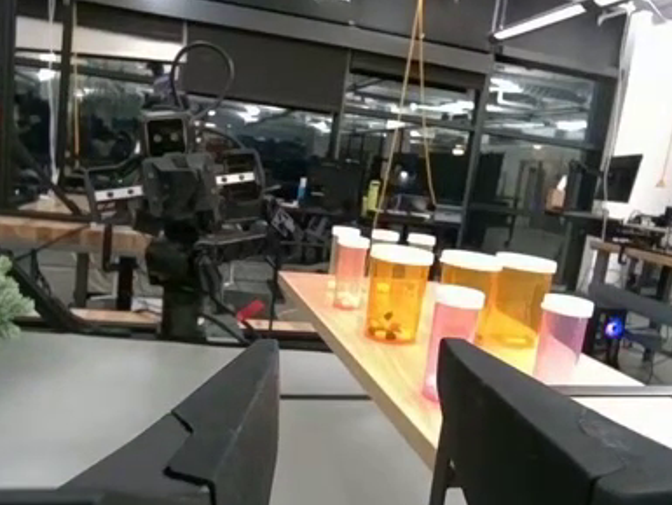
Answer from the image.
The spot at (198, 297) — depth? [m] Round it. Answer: 0.7 m.
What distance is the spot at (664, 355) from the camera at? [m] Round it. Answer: 3.4 m.
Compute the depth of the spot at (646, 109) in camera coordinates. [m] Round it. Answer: 4.9 m.
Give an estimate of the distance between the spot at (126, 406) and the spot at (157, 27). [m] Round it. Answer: 4.2 m.
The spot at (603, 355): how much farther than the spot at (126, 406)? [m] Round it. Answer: 2.7 m.
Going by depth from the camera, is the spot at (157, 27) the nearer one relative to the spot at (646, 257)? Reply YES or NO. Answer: NO.
